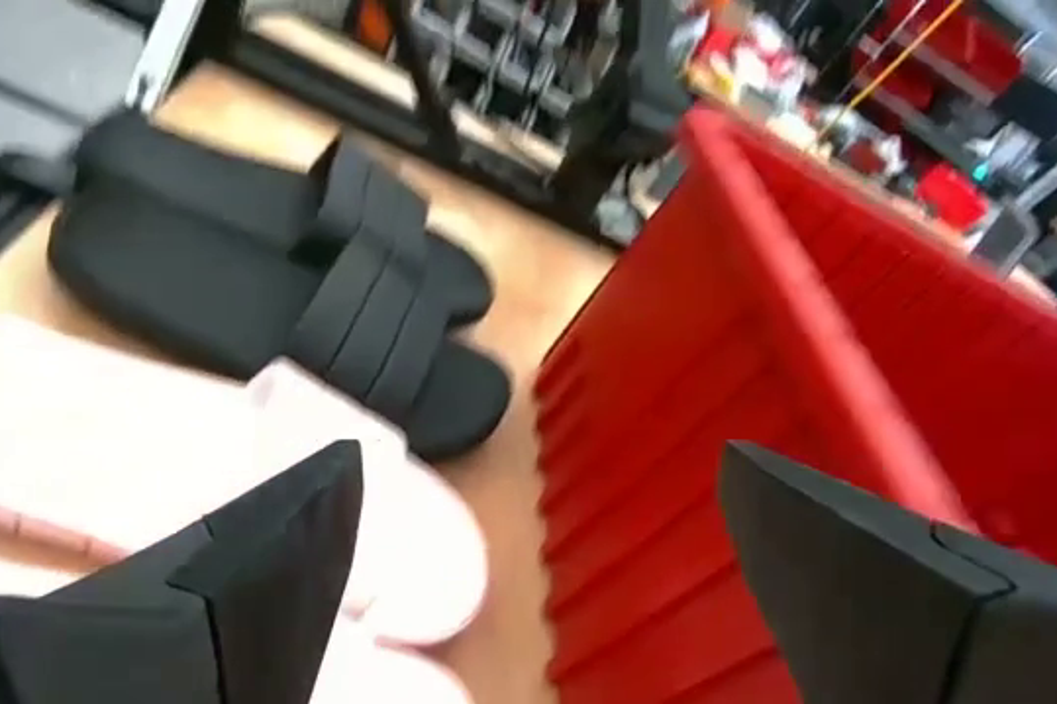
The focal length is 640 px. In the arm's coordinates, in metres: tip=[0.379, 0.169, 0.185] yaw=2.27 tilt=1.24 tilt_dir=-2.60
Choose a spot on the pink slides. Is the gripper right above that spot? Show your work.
Pink slides: at (124, 461)
Where the gripper would land: below the picture
Error right in the picture ≈ -0.090 m
Error up in the picture ≈ 0.086 m
Picture right, in the arm's axes = (cos(yaw), sin(yaw)) = (cos(2.27), sin(2.27)) = (-0.644, 0.765)
Picture up, in the arm's axes = (-sin(yaw), cos(yaw)) = (-0.765, -0.644)
Move = error right × picture right + error up × picture up = -0.090 × (-0.644, 0.765) + 0.086 × (-0.765, -0.644) = (-0.008, -0.124) m
Target = tip + move = (0.379, 0.169) + (-0.008, -0.124) = (0.371, 0.045) m
Length of the move = √((-0.008)² + (-0.124)²) = 0.124 m
Lined up (within 0.02 m)? 0.124 ≥ 0.02, so no
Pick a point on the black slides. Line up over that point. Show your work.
Black slides: at (269, 277)
Where the gripper would land: below the picture
Error right in the picture ≈ -0.068 m
Error up in the picture ≈ 0.219 m
Picture right, in the arm's axes = (cos(yaw), sin(yaw)) = (cos(2.27), sin(2.27)) = (-0.644, 0.765)
Picture up, in the arm's axes = (-sin(yaw), cos(yaw)) = (-0.765, -0.644)
Move = error right × picture right + error up × picture up = -0.068 × (-0.644, 0.765) + 0.219 × (-0.765, -0.644) = (-0.124, -0.193) m
Target = tip + move = (0.379, 0.169) + (-0.124, -0.193) = (0.255, -0.024) m
Length of the move = √((-0.124)² + (-0.193)²) = 0.229 m
Lined up to begin with (within 0.02 m)? 0.229 ≥ 0.02, so no
